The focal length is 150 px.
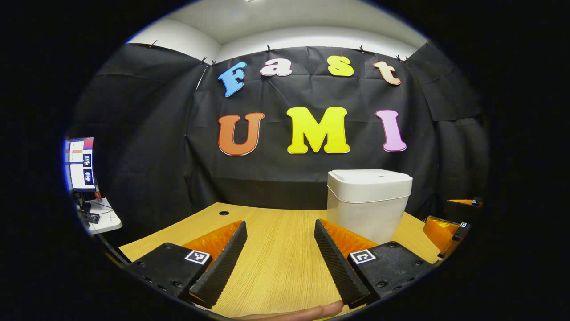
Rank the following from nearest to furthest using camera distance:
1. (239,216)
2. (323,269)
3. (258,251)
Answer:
(323,269), (258,251), (239,216)

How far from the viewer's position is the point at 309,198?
0.73 metres

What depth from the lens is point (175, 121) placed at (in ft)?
2.23

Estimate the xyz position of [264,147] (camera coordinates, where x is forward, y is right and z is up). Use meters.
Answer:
(0.765, -0.104, 0.105)

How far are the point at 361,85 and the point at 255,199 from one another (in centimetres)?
102.2

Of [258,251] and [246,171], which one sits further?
[246,171]

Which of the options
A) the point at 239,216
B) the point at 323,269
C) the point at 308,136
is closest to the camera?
the point at 323,269

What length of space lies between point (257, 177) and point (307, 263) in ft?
1.79

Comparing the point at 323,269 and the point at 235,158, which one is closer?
the point at 323,269

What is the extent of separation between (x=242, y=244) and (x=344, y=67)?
1106mm

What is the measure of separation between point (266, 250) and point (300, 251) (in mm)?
108

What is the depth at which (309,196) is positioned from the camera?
0.72 metres

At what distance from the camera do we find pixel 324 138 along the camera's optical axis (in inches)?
28.90

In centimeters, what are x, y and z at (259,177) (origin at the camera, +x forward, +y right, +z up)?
(75.2, -12.6, -7.5)

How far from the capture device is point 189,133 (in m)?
0.77

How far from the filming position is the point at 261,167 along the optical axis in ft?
2.48

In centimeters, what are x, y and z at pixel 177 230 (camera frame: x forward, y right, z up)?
(39.3, -42.1, -29.8)

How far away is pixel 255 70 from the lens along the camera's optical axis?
0.77 metres

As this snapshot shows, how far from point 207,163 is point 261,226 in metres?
0.52

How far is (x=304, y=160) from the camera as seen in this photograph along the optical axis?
2.429ft

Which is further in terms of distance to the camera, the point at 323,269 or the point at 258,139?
the point at 258,139

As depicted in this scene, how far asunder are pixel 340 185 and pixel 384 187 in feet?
0.31

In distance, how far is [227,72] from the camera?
771mm
